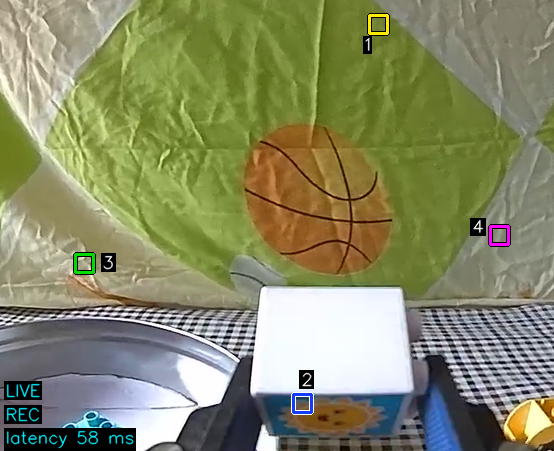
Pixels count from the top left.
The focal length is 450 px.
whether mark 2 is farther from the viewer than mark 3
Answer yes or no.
No
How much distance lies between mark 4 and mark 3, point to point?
19.0 inches
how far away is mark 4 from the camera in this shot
18.5 inches
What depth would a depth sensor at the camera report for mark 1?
16.8 inches
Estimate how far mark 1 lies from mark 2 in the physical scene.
16.6 inches
